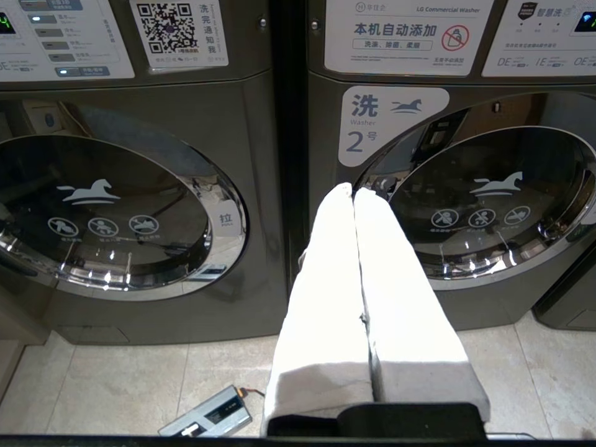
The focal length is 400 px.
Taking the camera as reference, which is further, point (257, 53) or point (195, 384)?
point (195, 384)

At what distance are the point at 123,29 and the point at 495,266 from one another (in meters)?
0.853

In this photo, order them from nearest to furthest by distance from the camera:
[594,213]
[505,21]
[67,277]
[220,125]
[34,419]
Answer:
1. [505,21]
2. [220,125]
3. [594,213]
4. [67,277]
5. [34,419]

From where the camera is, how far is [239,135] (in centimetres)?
63.2

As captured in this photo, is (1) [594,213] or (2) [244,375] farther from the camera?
(2) [244,375]

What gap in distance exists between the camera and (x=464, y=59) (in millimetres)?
514

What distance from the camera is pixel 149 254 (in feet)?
2.825

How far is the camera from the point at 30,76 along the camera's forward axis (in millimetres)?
521

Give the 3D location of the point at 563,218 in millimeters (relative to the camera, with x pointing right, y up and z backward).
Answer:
(544, 11, -811)

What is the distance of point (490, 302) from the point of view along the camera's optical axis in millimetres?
1077

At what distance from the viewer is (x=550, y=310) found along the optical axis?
45.69 inches

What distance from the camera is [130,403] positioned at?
3.667 feet

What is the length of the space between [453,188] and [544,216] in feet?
0.775

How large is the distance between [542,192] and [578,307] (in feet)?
1.847

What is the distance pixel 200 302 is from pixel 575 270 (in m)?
0.975

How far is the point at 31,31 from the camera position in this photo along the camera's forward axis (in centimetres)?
47.8

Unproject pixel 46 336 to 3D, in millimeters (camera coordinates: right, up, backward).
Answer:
(-731, -331, -1214)
